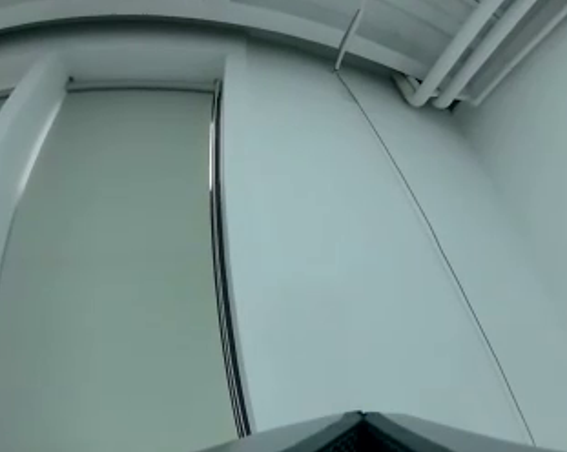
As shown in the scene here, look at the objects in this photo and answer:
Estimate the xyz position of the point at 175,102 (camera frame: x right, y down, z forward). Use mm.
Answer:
(-521, -583, 1306)

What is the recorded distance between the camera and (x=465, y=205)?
117.4 cm

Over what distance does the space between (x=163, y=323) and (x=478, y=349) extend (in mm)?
1039

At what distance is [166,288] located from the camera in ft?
2.723

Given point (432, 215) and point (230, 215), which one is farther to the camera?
point (432, 215)

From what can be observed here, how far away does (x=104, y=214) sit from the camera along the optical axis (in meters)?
0.926

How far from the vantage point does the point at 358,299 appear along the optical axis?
754 mm

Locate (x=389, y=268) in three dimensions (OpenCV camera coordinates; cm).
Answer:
(34.1, 13.6, 84.2)

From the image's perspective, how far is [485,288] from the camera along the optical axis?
897mm

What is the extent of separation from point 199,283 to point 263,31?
4.747ft

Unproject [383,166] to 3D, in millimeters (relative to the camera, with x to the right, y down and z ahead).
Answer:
(422, -269, 1144)

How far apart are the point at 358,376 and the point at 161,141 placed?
114.3 cm

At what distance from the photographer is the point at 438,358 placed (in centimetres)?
69.1

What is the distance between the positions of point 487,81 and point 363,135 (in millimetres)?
1078

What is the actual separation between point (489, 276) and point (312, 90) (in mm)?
1219

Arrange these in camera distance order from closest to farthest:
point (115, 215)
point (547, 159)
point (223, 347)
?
point (223, 347), point (115, 215), point (547, 159)

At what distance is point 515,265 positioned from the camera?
1042 mm

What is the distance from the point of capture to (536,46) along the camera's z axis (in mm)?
1120

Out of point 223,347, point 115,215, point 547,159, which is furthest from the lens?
point 547,159

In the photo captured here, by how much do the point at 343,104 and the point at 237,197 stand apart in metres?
0.837

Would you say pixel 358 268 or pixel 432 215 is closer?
pixel 358 268

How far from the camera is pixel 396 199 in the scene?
104.4cm
